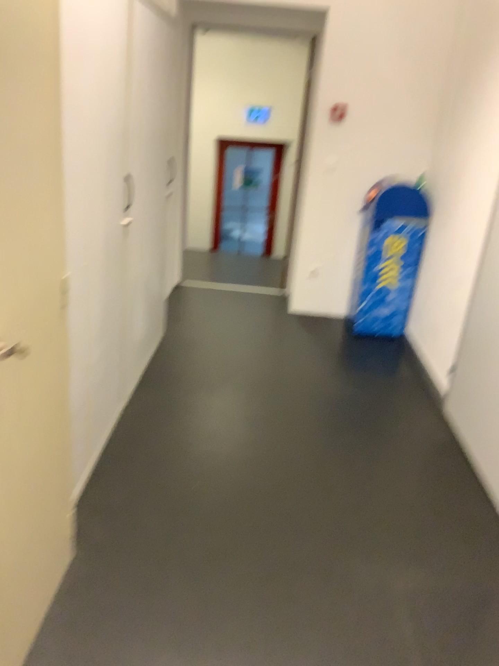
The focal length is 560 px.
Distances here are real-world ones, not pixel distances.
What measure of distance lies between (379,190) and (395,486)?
6.90 feet

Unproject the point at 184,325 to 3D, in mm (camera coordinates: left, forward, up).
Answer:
(461, 4020, 4)

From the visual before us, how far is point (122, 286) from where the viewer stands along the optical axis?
254 cm

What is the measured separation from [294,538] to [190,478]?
523 millimetres

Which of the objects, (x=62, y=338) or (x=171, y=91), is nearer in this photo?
(x=62, y=338)

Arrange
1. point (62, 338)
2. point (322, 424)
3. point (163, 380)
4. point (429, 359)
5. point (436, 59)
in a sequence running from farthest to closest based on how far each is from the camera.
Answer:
1. point (436, 59)
2. point (429, 359)
3. point (163, 380)
4. point (322, 424)
5. point (62, 338)

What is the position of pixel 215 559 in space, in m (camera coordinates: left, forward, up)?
(0.11, 1.94, -0.81)

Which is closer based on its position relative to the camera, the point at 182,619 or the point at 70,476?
the point at 182,619

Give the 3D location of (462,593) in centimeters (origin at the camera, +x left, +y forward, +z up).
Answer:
(-73, 191, -92)

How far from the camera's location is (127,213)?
2500 millimetres

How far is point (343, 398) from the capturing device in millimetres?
3170

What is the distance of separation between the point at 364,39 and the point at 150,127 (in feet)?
5.90

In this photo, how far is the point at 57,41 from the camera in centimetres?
131

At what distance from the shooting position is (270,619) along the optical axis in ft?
5.63

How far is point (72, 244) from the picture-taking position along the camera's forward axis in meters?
1.67

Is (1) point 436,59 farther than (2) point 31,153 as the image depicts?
Yes

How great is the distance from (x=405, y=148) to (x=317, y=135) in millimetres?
638

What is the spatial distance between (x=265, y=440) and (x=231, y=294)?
2244mm

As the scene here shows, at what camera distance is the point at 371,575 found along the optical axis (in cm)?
195

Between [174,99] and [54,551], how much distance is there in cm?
336

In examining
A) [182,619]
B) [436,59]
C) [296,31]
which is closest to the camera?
[182,619]

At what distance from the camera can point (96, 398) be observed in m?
2.26

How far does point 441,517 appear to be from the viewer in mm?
2266
